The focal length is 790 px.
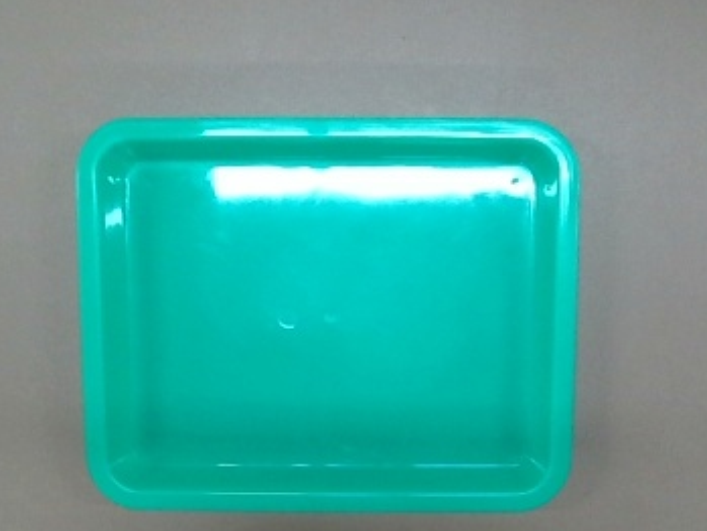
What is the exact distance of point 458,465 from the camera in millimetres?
549

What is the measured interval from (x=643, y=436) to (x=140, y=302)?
0.37 metres

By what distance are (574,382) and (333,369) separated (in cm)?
16.7

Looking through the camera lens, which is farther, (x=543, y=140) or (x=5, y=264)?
(x=5, y=264)

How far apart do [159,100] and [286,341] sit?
0.616 feet

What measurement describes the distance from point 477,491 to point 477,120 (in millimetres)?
249

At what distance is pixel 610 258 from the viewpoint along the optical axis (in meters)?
0.55

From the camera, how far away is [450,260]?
0.55 meters

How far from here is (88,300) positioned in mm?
529

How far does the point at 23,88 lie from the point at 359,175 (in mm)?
240

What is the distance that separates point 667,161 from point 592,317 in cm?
11.9

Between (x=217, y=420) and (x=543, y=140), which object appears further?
(x=217, y=420)

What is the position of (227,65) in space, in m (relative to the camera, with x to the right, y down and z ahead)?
(-0.085, -0.135, 0.558)

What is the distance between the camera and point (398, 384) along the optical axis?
0.55m

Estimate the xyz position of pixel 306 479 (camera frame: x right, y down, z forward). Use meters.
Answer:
(-0.032, 0.150, 0.540)

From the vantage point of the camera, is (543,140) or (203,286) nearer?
(543,140)

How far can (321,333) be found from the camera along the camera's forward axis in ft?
1.82

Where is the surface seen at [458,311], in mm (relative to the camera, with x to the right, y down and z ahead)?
(74, 33, 551)

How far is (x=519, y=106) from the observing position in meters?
0.55

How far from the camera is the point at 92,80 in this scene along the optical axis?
56.1 cm

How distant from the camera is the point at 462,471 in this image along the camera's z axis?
545 millimetres
